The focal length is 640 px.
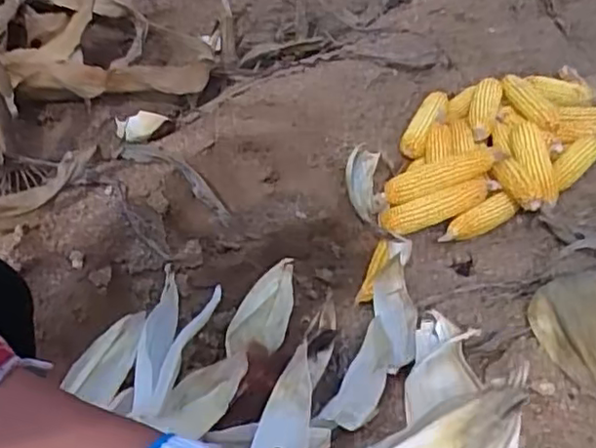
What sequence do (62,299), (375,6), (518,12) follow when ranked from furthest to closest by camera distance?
(375,6)
(518,12)
(62,299)

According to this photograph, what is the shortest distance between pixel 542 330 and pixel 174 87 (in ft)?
2.676

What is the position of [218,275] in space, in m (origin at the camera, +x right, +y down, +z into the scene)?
(-0.116, 0.075, 0.927)

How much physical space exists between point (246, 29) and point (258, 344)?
2.940ft

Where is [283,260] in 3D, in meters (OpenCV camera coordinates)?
(-0.022, 0.053, 0.939)

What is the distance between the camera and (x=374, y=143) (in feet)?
3.762

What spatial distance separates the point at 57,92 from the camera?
1248mm

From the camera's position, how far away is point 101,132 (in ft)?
4.050

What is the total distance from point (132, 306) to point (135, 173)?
0.232 meters

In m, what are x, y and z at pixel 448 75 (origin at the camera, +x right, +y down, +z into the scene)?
(0.300, -0.296, 1.284)

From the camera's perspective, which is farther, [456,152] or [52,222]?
[456,152]

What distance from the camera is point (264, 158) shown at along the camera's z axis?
1.066 metres

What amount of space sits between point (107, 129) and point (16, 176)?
24.5 cm

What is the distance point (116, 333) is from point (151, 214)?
174 mm

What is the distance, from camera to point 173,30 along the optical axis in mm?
1537

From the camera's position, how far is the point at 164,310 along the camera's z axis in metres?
0.869

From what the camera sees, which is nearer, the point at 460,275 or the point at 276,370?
the point at 276,370

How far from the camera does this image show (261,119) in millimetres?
1110

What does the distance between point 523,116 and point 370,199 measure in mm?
352

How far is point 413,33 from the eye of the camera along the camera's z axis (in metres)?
1.298

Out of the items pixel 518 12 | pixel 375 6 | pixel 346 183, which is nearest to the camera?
pixel 346 183

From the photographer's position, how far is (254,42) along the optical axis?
4.839 feet

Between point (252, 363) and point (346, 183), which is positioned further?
point (346, 183)
